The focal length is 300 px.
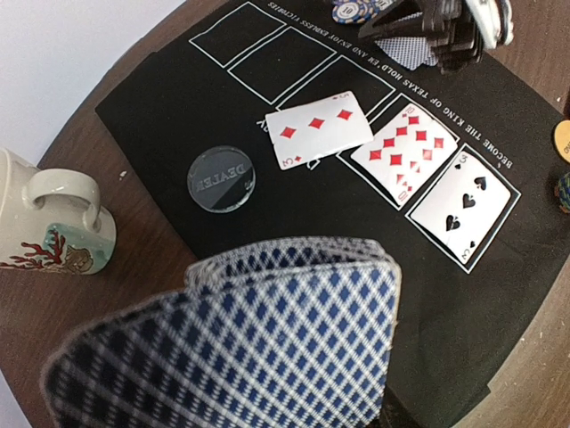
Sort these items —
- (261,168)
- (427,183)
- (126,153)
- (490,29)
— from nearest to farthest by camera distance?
(490,29), (427,183), (261,168), (126,153)

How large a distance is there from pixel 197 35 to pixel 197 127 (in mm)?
139

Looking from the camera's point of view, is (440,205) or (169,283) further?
(169,283)

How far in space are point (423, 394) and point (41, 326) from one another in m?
0.407

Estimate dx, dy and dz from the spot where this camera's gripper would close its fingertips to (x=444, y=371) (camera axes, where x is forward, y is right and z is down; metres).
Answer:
(0.096, 0.114, 0.061)

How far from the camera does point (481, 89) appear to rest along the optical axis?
0.246m

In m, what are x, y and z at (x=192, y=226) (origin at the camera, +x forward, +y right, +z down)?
(0.250, -0.088, 0.003)

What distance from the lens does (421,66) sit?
26.2 centimetres

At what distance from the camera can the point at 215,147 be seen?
0.257 m

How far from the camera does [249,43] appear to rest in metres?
0.295

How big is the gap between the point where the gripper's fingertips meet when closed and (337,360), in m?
0.044

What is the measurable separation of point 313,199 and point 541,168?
0.228 metres

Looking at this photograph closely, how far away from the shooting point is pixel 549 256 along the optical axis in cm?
19.9

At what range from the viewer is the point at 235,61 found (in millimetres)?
289

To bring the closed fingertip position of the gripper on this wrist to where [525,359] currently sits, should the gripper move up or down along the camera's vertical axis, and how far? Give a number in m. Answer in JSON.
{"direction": "down", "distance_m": 0.065}

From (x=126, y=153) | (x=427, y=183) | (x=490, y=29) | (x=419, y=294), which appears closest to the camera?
(x=490, y=29)

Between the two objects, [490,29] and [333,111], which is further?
[333,111]

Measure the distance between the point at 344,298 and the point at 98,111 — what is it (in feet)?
1.230

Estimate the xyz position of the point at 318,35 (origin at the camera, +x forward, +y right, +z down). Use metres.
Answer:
(0.290, 0.027, -0.209)

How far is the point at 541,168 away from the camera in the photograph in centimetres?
21.9

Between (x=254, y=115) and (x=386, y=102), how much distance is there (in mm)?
125

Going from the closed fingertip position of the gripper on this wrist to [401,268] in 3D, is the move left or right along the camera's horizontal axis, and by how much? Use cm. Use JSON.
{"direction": "right", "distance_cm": 8.1}

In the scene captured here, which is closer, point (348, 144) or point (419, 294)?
point (419, 294)

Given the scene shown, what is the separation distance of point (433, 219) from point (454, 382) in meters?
0.131

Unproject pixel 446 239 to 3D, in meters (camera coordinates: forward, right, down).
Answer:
(0.216, 0.121, 0.013)

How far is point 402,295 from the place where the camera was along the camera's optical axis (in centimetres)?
21.3

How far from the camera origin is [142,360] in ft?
0.136
